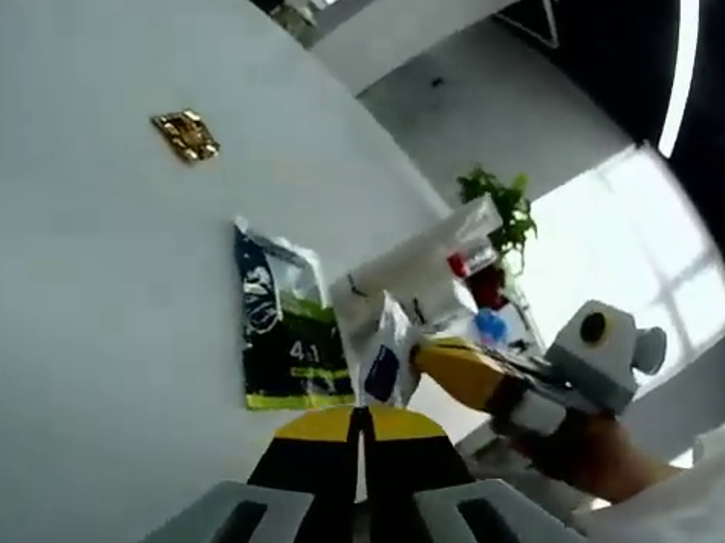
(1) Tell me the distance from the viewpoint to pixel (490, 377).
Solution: About 6.1 in.
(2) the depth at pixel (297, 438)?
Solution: About 3.3 in.
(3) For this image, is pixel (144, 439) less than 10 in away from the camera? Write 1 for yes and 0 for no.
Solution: 1
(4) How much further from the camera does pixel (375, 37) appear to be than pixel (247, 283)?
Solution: About 77.7 in.
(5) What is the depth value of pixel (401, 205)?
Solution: About 32.2 in.
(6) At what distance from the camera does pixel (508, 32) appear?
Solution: About 102.8 in.
